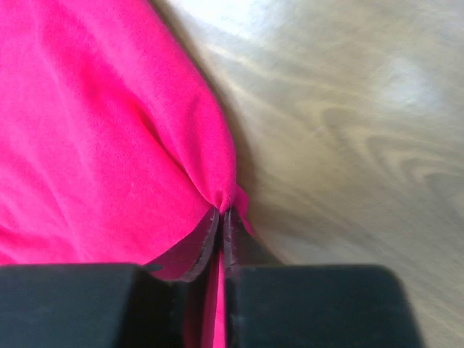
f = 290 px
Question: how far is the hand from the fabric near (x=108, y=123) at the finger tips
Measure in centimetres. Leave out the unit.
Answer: 7.9

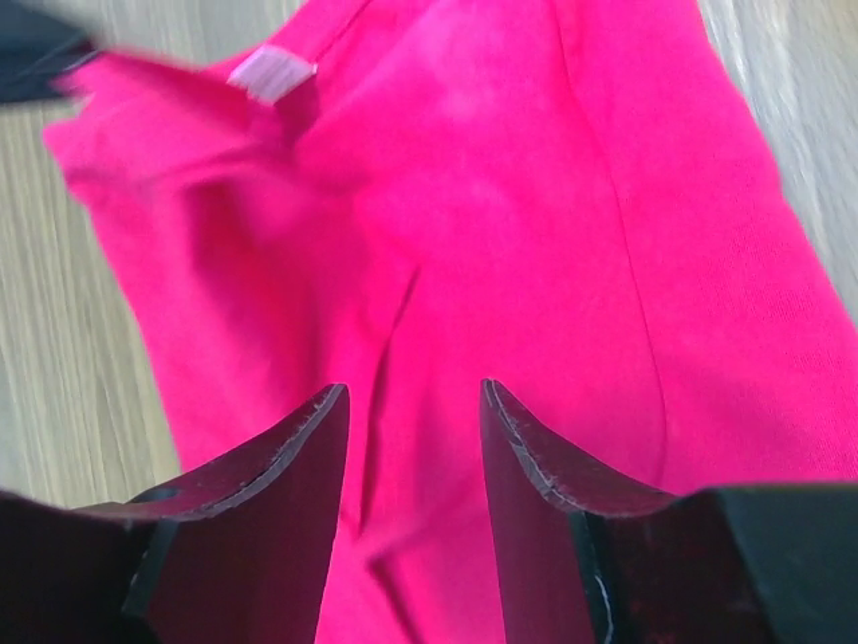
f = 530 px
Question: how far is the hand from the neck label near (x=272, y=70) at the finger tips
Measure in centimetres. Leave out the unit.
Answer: 14.7

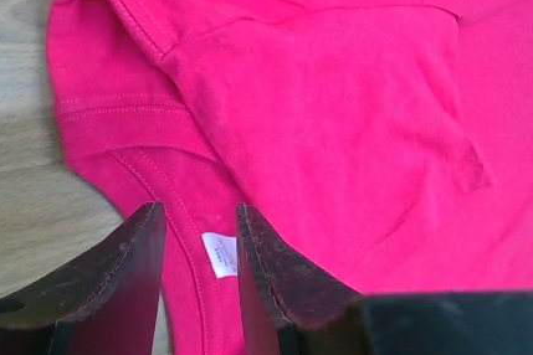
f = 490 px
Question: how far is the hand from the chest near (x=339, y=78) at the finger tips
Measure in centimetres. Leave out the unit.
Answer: 15.8

